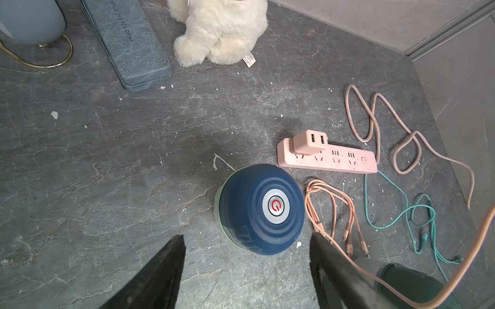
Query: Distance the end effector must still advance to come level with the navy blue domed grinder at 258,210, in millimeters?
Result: 52
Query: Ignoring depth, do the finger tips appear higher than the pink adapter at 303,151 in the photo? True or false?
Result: False.
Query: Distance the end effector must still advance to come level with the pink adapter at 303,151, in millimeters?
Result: 182
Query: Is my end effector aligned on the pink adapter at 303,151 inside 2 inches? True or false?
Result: False.
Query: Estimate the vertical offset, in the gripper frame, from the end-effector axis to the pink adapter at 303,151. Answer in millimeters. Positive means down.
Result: 42
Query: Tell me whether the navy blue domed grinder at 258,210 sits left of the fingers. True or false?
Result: False.
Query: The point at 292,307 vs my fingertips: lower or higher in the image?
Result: Lower.
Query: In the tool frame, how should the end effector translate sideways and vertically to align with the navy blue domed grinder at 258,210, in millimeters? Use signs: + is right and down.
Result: (11, 29)
